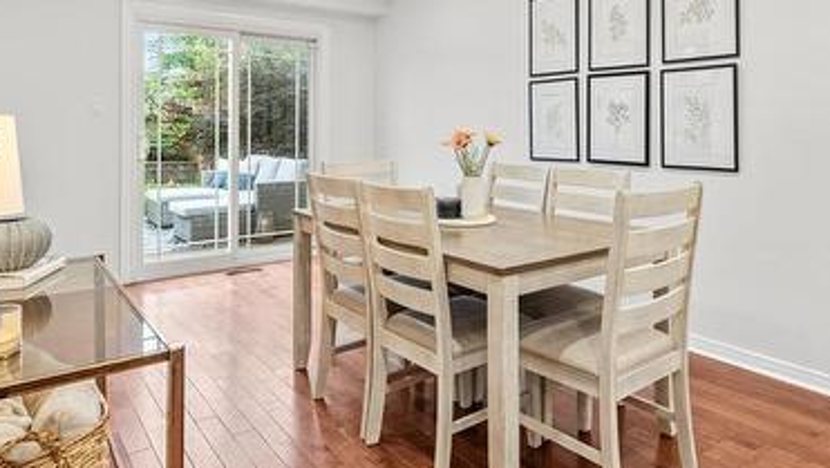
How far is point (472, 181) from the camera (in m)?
2.45
